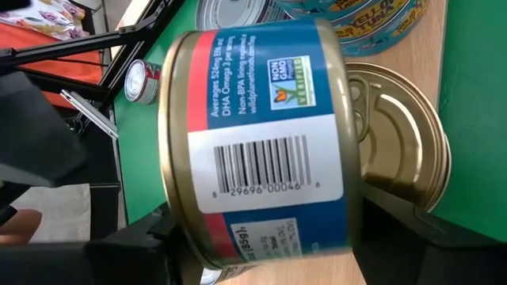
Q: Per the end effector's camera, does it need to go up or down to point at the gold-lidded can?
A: up
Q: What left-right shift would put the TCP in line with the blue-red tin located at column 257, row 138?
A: 0.9cm to the left
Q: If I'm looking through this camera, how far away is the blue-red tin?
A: around 6.3cm
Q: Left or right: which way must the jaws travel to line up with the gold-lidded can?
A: right
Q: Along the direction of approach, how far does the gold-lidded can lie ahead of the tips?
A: around 0.9cm
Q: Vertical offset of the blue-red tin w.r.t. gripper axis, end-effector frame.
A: 3.5cm up
